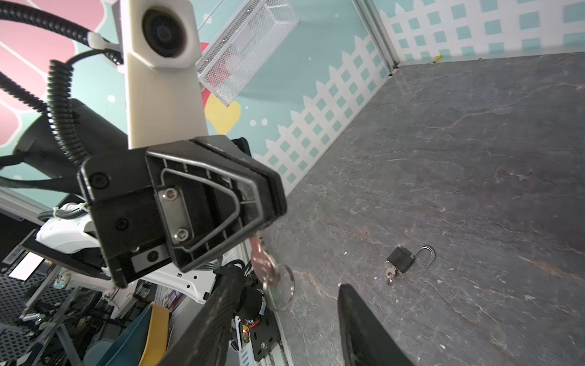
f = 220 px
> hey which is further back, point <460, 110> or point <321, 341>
Point <460, 110>.
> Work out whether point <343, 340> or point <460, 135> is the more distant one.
Point <460, 135>.
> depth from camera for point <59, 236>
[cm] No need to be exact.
29 cm.
